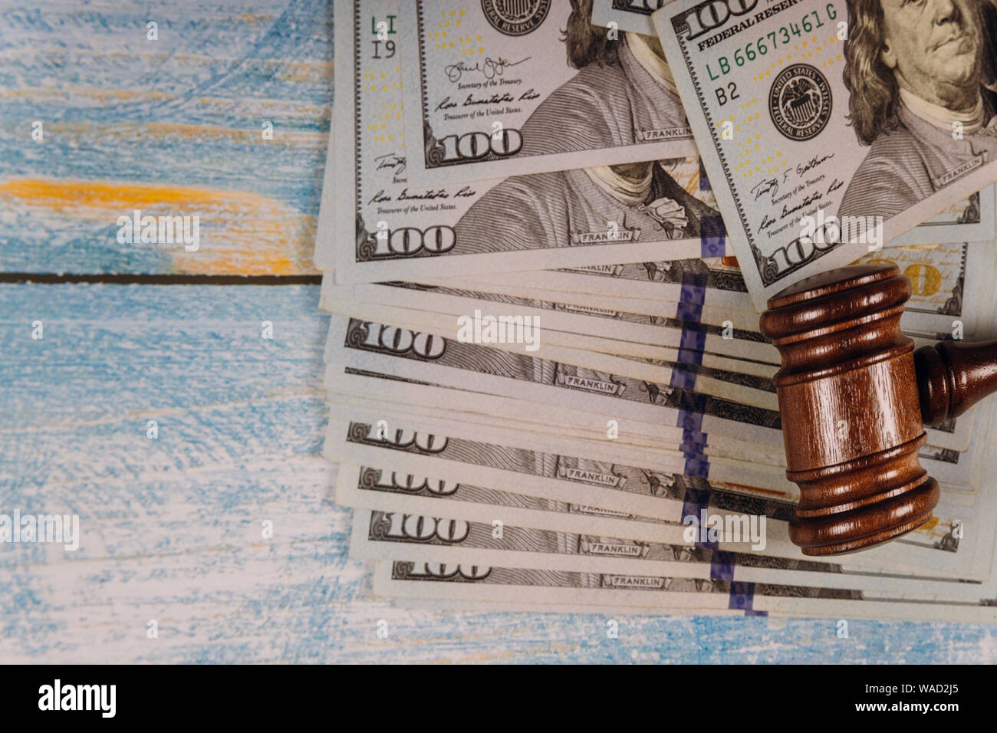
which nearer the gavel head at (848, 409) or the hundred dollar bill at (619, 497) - the gavel head
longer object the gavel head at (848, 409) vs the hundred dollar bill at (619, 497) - the hundred dollar bill
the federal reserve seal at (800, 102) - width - 17 mm
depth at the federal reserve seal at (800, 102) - 195 mm
